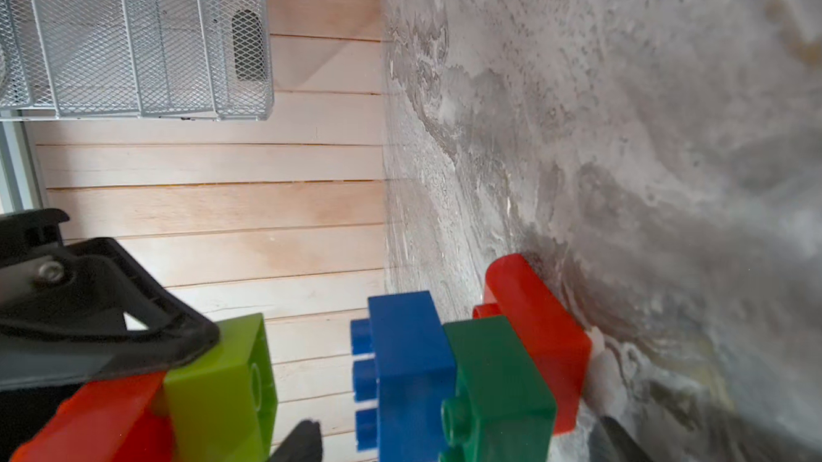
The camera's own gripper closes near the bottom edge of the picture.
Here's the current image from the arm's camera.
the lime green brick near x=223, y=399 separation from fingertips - 2.2 inches
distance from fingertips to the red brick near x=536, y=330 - 1.4 inches
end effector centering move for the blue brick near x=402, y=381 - Left by 0.5 inches and up by 0.4 inches
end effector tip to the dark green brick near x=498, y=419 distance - 0.6 inches
